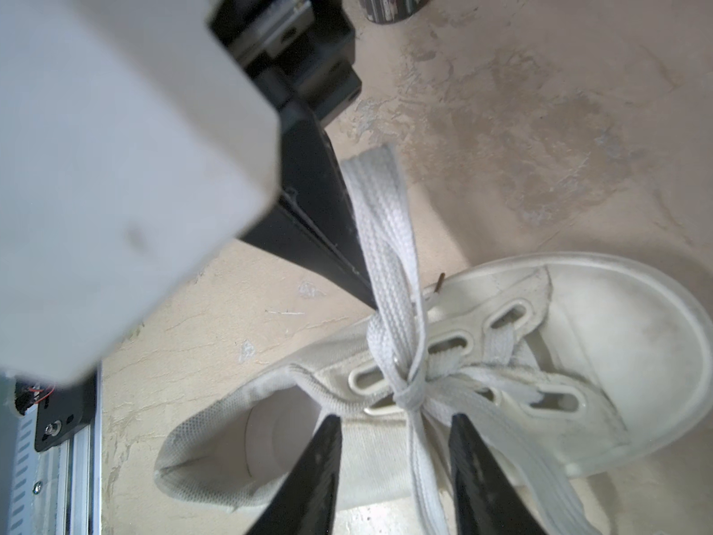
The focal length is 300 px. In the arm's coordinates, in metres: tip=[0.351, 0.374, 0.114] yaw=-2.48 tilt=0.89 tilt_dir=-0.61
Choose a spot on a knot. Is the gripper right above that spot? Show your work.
Knot: at (407, 393)
Going straight down, the gripper lands at: (415, 426)
Gap right in the image ≈ 0.000 m
Gap up in the image ≈ 0.011 m
Image right, in the arm's axes = (cos(yaw), sin(yaw)) = (cos(-2.48), sin(-2.48)) = (-0.789, -0.614)
Image up, in the arm's axes = (-sin(yaw), cos(yaw)) = (0.614, -0.789)
Move = gap right × image right + gap up × image up = 0.000 × (-0.789, -0.614) + 0.011 × (0.614, -0.789) = (0.007, -0.009) m
New position = tip + move = (0.351, 0.374) + (0.007, -0.009) = (0.358, 0.365) m
Length of the move = √(0.007² + (-0.009)²) = 0.011 m
Lined up (within 0.02 m)? 0.011 < 0.02, so yes
